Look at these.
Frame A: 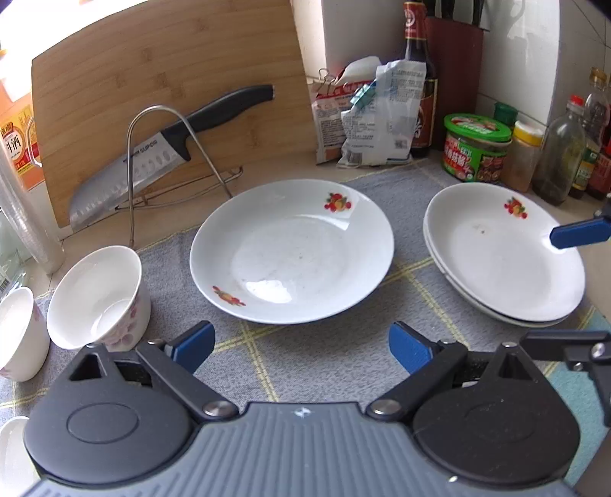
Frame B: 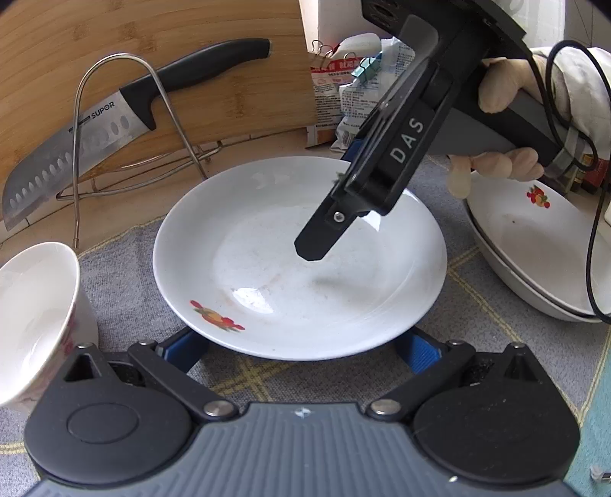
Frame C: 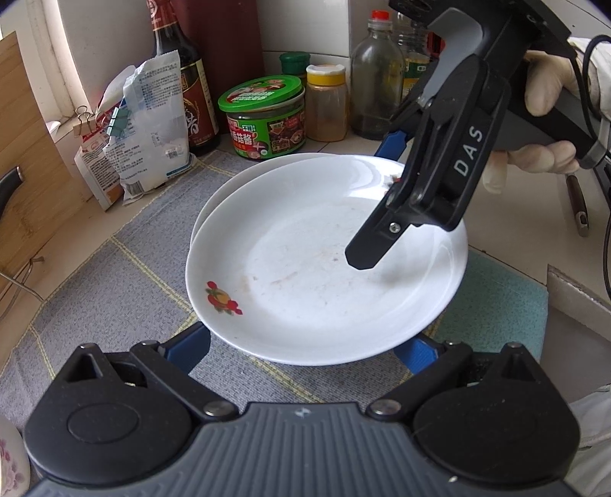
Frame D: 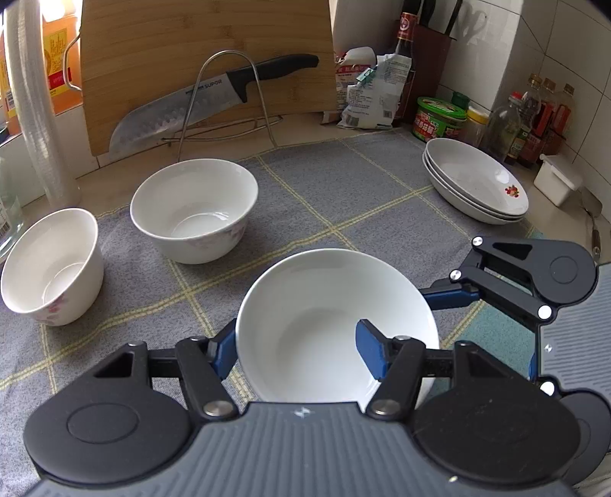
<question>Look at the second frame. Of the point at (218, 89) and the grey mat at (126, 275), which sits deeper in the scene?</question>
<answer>the point at (218, 89)</answer>
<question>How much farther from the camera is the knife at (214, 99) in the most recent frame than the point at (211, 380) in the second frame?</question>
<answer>17.0 cm</answer>
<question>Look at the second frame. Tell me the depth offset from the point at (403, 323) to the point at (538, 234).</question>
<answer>9.5 cm</answer>
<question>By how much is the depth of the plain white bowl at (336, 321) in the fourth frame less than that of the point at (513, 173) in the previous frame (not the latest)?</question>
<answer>13.2 cm</answer>
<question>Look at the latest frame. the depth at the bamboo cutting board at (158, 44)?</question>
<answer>23.9 cm</answer>
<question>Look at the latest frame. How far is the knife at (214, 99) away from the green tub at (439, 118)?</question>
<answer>39.4 cm</answer>
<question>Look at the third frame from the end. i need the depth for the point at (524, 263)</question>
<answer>19.0 cm</answer>
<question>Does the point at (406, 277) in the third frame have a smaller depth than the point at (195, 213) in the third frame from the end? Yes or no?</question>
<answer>yes</answer>
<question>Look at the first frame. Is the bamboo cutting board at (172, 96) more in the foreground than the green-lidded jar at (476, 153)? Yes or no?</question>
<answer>yes</answer>
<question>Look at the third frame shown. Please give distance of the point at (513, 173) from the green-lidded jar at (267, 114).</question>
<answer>33.6 cm</answer>
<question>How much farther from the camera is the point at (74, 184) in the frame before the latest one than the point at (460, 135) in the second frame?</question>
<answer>7.8 cm</answer>
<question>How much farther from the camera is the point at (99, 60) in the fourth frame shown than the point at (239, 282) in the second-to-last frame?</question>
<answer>3.1 cm</answer>
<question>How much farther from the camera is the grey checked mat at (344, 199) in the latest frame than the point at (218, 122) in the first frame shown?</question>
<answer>5.7 cm</answer>
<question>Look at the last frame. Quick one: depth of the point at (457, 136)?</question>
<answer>46.8 cm</answer>
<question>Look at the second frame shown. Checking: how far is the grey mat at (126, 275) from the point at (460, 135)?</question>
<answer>24.7 cm</answer>
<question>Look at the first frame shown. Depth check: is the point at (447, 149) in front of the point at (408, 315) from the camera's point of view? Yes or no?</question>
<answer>no</answer>
